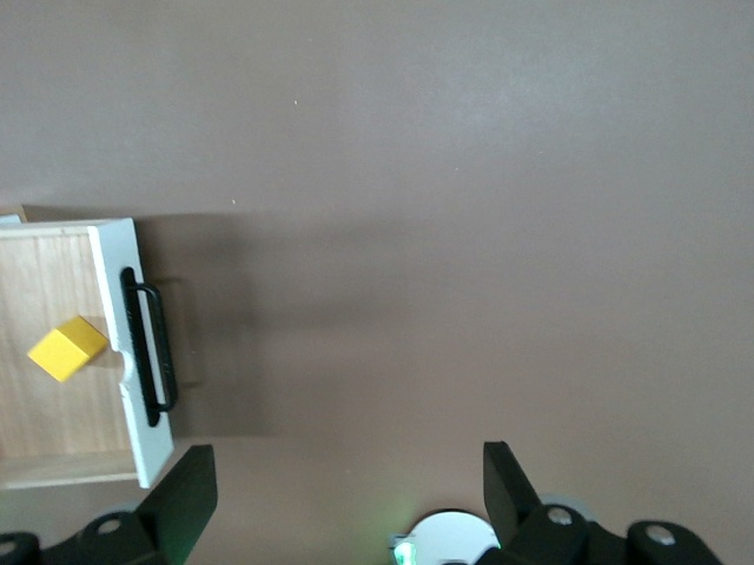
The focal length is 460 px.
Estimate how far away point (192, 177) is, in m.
0.613
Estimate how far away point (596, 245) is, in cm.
58.5
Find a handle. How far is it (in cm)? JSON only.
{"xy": [150, 350], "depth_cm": 55.2}
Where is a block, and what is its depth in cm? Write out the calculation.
Pixel: (68, 349)
Edges: (53, 329), (83, 367)
Span in the image = √((83 − 53)² + (367 − 329)²) = 48 px
Real span ≈ 5.4 cm
Distance from the camera = focal length × real span / span in the image = 460 × 5.4 / 48 = 51.8 cm
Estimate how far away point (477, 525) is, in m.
0.695
